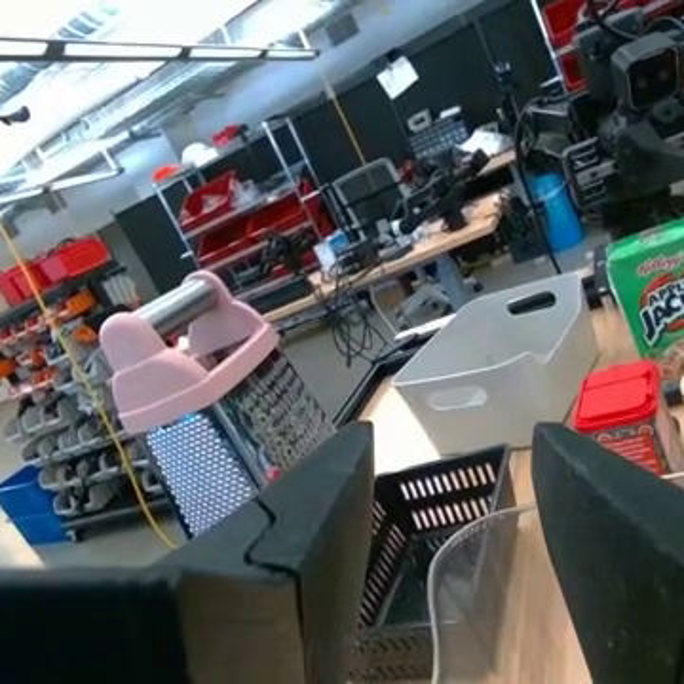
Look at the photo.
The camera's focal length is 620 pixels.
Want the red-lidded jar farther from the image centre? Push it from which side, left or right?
Left.
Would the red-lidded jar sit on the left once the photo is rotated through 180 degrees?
Yes.
